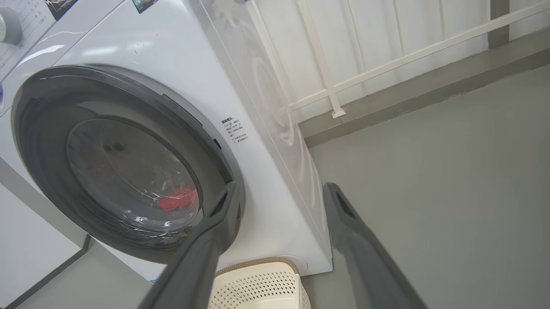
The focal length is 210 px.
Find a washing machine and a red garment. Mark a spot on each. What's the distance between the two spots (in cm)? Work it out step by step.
Washing machine: at (146, 120), depth ≈ 33.5 cm
Red garment: at (182, 198), depth ≈ 58.2 cm
Offset in the image plane ≈ 16.7 cm
Depth offset = 58.2 - 33.5 = 24.7 cm
Distance = √(offset in the image plane² + depth offset²) = √(16.7² + 24.7²) = 29.8 cm
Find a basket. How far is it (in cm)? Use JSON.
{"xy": [258, 283], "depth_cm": 60.0}
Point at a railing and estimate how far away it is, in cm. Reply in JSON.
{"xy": [333, 88], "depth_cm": 120.8}
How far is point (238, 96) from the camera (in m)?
0.343
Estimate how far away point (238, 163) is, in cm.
40.9
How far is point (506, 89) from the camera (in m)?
0.884
